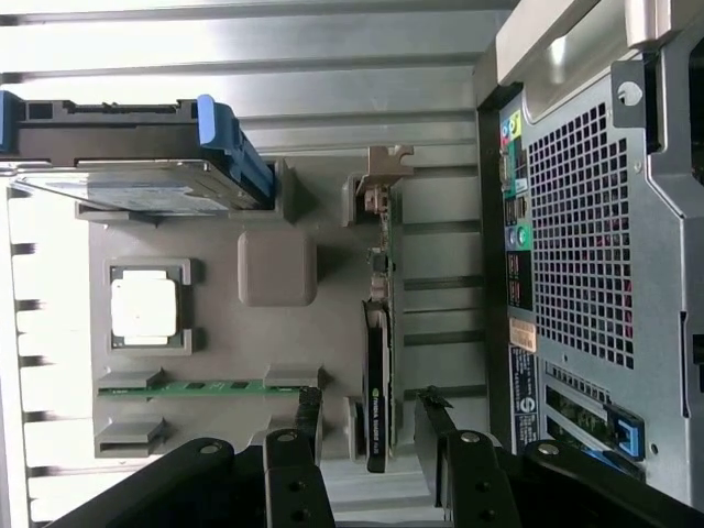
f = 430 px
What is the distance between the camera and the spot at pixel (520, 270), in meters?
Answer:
Looks like 0.271 meters.
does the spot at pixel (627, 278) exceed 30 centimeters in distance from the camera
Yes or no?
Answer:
no
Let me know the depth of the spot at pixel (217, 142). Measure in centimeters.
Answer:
Its depth is about 14.4 centimeters.
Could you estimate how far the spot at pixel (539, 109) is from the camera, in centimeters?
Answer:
Its depth is about 24.2 centimeters.
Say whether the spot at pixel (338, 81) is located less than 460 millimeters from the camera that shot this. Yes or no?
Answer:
yes
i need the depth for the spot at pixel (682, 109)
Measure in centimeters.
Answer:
Around 15.7 centimeters.
